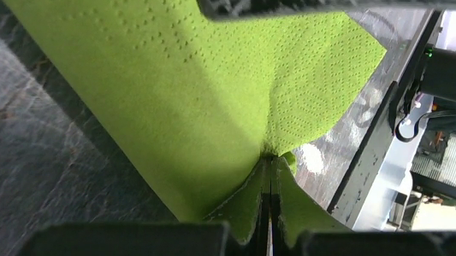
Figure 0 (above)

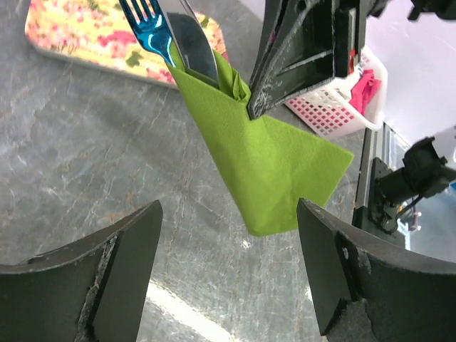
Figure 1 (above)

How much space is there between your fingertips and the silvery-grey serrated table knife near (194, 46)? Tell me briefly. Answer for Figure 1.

About 117 mm from the silvery-grey serrated table knife near (194, 46).

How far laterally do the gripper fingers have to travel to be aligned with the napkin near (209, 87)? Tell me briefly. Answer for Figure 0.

Just about 18 mm to the left.

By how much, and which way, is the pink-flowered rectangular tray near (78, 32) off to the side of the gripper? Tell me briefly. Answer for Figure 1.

It comes to 208 mm to the left.

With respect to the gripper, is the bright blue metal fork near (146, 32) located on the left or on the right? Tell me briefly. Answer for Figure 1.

Pretty sure it's left.

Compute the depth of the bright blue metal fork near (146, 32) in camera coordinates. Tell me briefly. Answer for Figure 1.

Looks like 190 mm.

